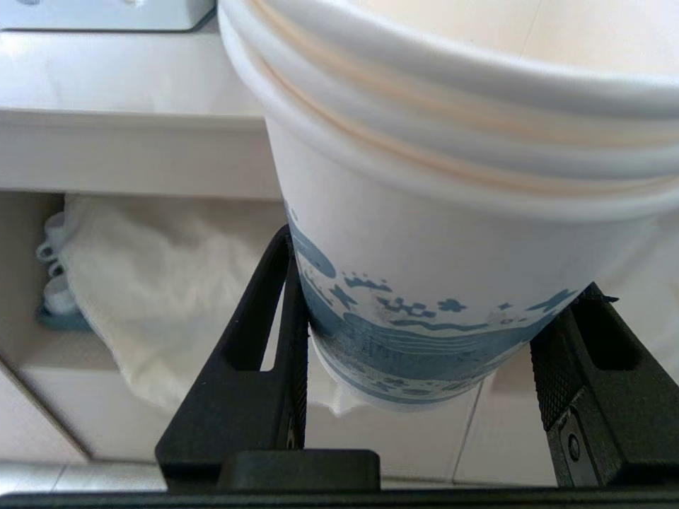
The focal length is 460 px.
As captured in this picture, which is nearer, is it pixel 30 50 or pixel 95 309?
pixel 30 50

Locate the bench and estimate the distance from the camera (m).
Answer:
(90, 78), 0.545 m

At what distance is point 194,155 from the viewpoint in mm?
499

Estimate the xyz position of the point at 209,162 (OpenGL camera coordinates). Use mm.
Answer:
(-137, 98, -503)

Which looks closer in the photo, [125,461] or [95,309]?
[95,309]

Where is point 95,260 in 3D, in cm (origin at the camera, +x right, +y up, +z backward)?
(-40.9, -1.0, -81.4)

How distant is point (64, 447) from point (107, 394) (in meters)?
0.260

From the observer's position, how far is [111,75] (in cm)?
55.2

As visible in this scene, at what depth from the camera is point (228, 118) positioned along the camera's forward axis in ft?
1.523

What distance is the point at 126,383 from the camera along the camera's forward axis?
859 mm

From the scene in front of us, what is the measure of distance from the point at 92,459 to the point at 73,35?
89.4 cm

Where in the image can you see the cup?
[481,233]

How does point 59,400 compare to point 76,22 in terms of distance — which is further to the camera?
point 59,400

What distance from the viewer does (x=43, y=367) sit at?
33.57 inches

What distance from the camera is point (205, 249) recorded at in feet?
2.520

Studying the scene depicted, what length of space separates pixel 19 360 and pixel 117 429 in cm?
24.1

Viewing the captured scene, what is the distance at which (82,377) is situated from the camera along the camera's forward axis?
2.804ft

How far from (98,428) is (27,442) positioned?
0.578 ft

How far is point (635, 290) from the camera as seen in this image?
0.673 metres
